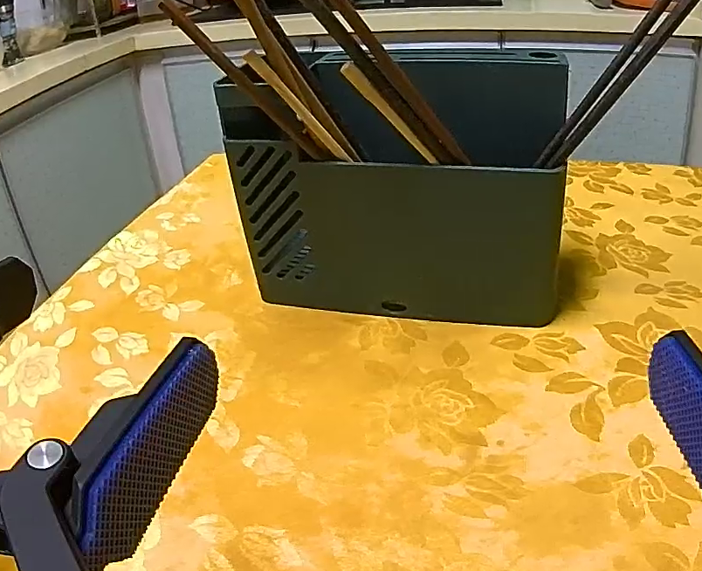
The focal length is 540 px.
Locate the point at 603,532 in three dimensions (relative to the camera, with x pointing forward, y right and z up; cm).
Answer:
(21.3, 11.1, -12.1)

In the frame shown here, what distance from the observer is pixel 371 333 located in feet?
1.170

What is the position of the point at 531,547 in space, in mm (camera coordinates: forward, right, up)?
(216, 76, -123)

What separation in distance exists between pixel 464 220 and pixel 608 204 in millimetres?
226

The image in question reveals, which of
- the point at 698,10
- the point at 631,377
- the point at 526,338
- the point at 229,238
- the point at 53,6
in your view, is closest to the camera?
the point at 631,377

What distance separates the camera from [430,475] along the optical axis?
0.853 ft

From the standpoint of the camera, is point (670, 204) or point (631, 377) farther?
point (670, 204)

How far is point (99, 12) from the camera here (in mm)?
1181

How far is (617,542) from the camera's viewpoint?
0.678 feet

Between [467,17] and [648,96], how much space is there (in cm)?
37.9

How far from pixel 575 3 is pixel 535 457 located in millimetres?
1022

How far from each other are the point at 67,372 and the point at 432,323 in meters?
0.263

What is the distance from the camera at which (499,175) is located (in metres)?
0.280

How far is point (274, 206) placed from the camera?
0.340 m

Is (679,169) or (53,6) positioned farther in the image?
(53,6)

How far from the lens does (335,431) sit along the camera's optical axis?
291mm

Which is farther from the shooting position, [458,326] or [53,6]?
[53,6]

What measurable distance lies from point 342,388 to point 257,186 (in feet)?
0.445

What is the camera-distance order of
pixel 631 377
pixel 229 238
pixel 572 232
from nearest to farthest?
pixel 631 377
pixel 572 232
pixel 229 238

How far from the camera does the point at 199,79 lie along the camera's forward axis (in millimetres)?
1073

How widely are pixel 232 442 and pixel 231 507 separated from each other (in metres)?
0.044

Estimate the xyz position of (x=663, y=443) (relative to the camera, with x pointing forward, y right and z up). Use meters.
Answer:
(0.244, 0.160, -0.092)

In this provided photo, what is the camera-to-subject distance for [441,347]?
0.336 m
